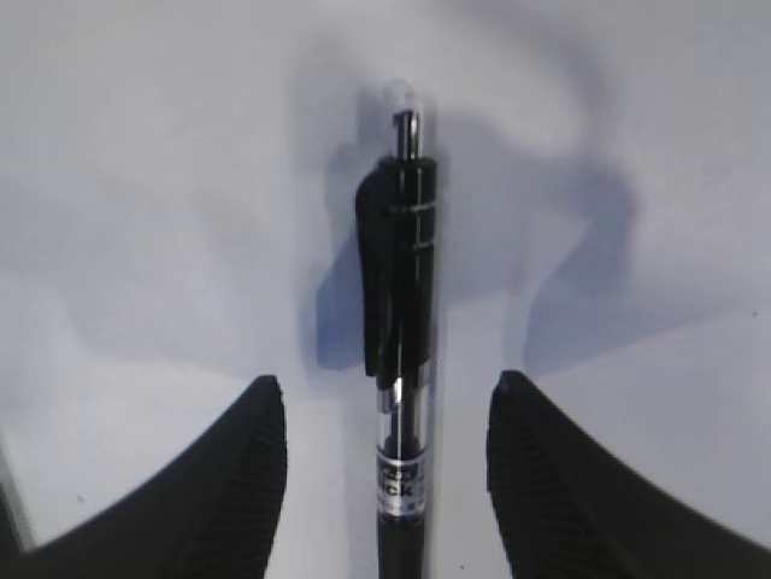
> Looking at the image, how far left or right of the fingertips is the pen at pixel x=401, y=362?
4 millimetres to the right
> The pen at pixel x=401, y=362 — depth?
about 123 millimetres
